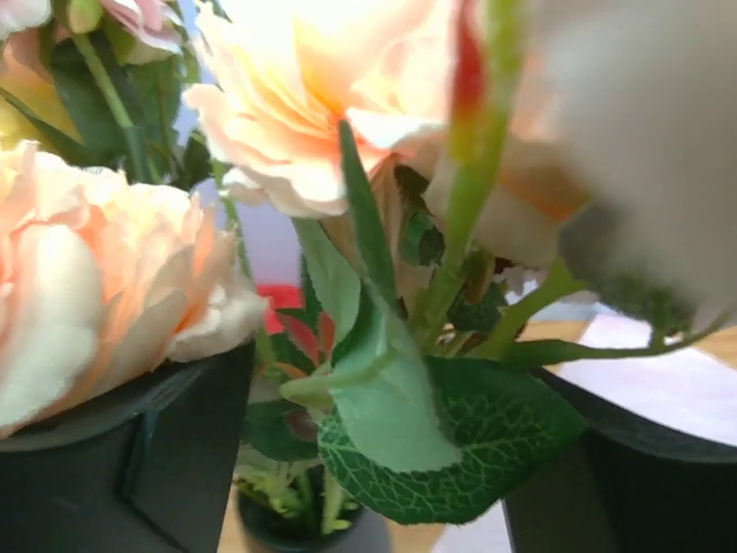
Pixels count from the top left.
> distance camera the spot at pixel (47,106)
156 millimeters
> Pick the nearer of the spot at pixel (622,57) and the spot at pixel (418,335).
The spot at pixel (622,57)
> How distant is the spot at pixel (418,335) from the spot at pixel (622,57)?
50 millimeters
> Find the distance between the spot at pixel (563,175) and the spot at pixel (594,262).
14 millimeters
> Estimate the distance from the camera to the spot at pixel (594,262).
71 millimeters
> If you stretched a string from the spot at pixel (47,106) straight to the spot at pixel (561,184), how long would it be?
160 millimeters
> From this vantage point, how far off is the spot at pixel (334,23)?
77 millimeters
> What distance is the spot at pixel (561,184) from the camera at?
67 millimeters
